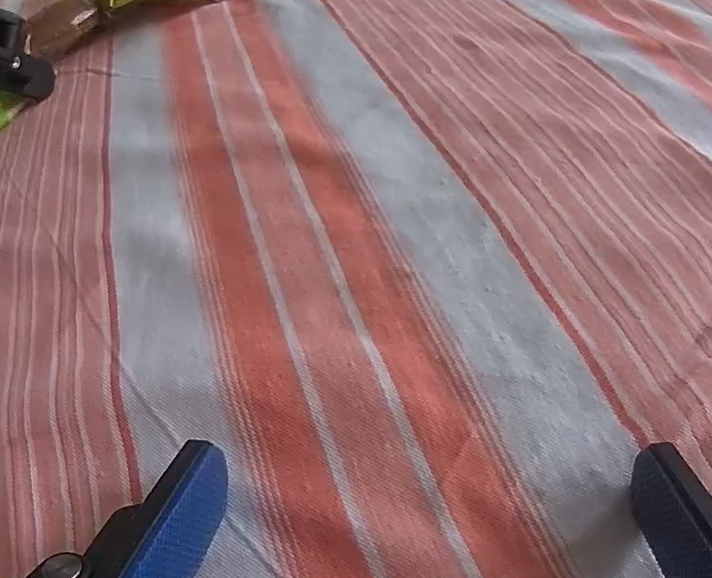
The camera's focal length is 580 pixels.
Query: Determine whether the point at (669, 511) is positioned farther from the camera than the point at (600, 71). Yes or no?
Result: No
Query: Compare the depth of the point at (218, 560) and the point at (618, 312). Which is farther?
Result: point at (618, 312)
Query: The point at (49, 405) — depth? [cm] Number only.
Result: 13.6
